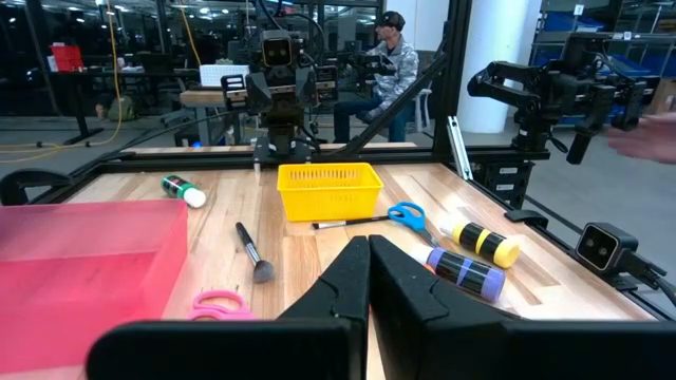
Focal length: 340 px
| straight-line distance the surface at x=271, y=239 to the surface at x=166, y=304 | 158 millimeters |
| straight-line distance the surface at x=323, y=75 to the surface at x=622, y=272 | 479 millimeters |
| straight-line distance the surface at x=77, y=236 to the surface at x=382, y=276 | 462 millimeters |
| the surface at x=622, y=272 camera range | 385 millimeters |
